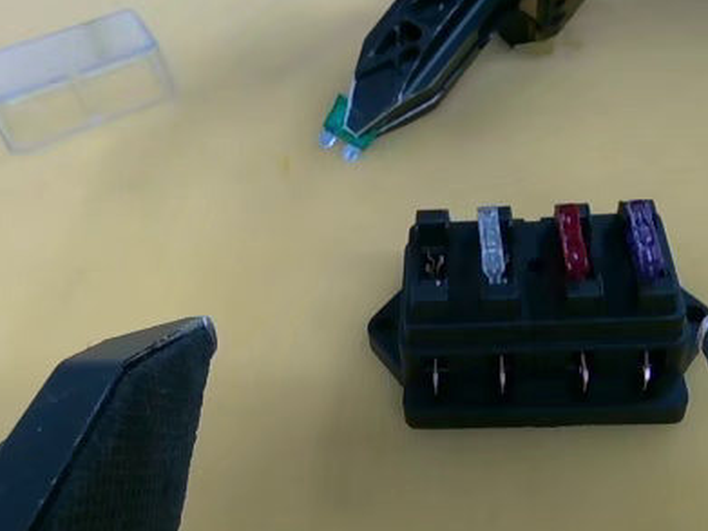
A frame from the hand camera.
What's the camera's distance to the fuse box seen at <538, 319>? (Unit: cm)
Roughly 14.7 centimetres.
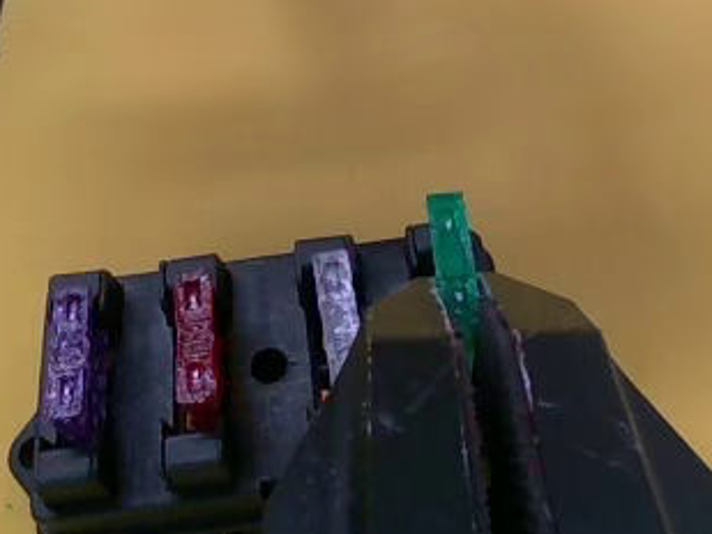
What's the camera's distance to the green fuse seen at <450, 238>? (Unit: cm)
Roughly 10.5 centimetres.
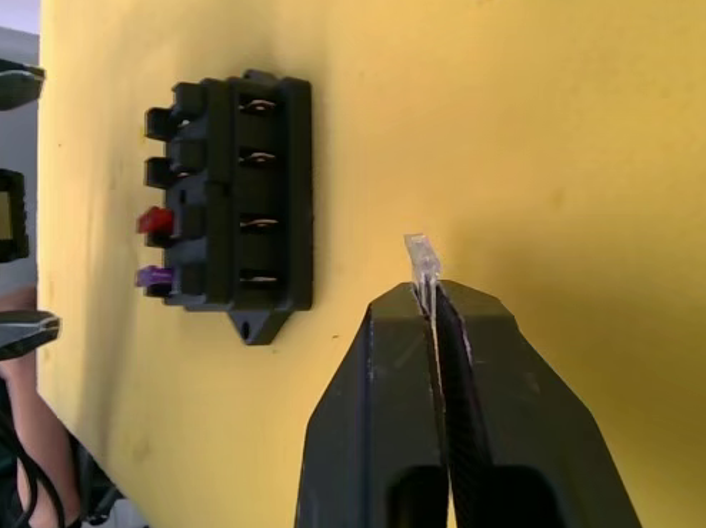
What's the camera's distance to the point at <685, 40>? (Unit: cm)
Roughly 7.9 centimetres.
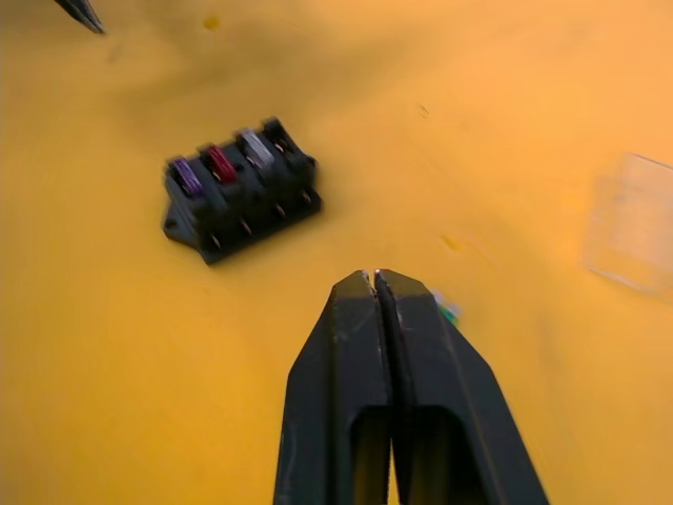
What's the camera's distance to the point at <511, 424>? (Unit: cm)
Roughly 6.1 centimetres.
